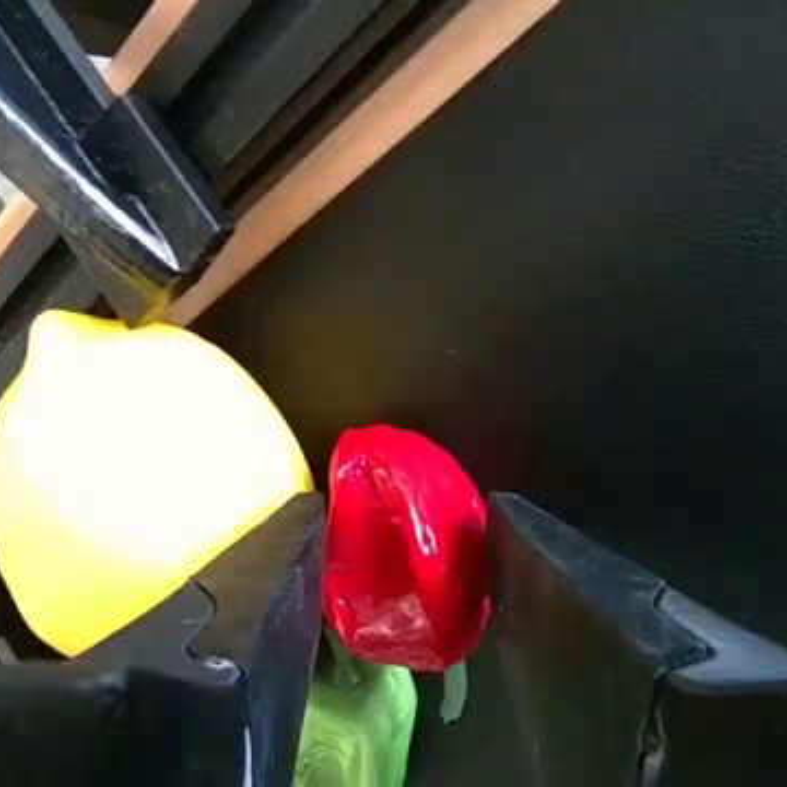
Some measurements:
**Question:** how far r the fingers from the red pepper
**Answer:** Right now, the red pepper is 0.5 cm from the gripper tips.

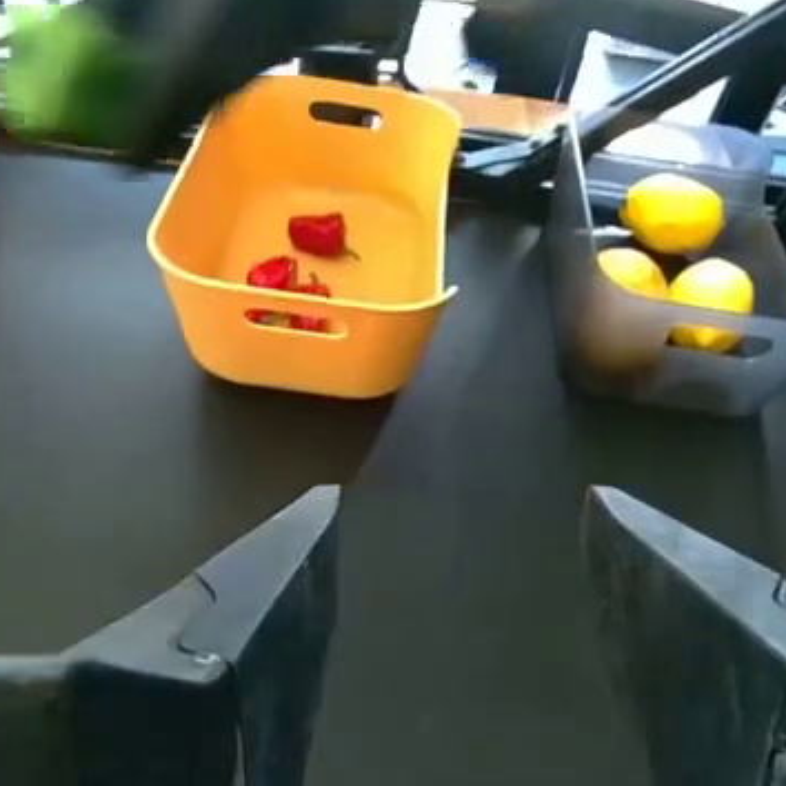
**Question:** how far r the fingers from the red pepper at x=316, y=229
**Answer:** Right now, the red pepper at x=316, y=229 is 35.1 cm from the gripper tips.

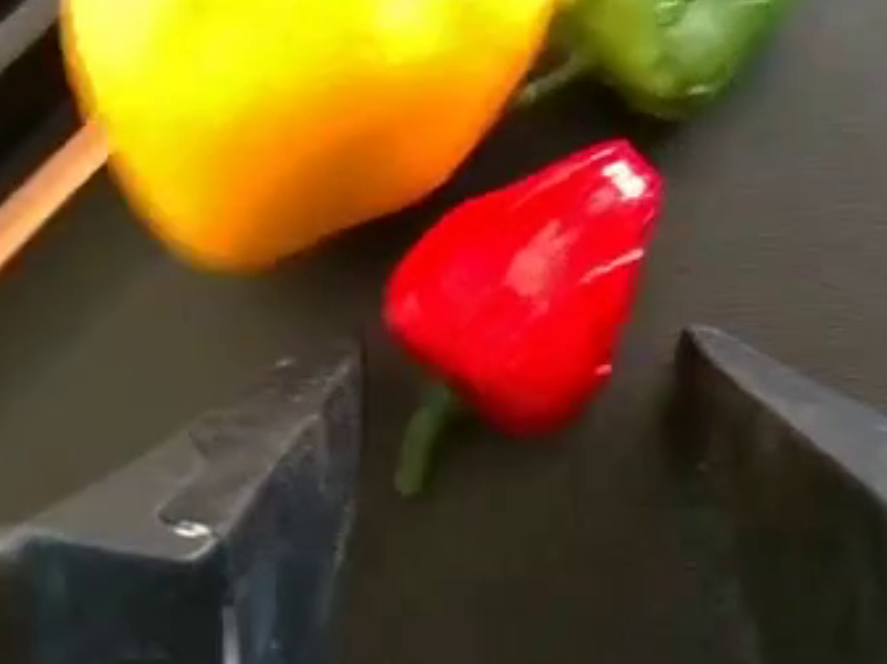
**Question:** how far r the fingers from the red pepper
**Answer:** Right now, the red pepper is 1.7 cm from the gripper tips.

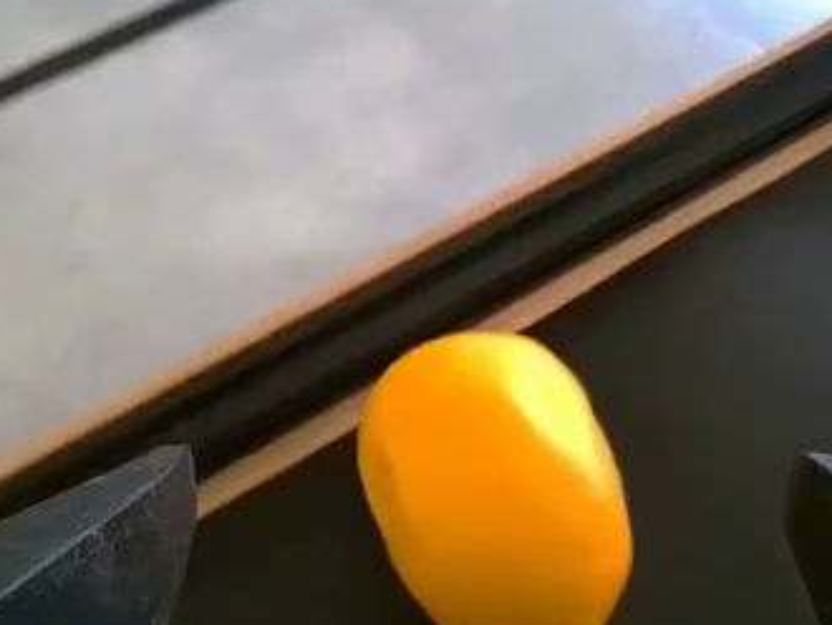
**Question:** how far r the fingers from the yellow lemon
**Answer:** Right now, the yellow lemon is 5.7 cm from the gripper tips.

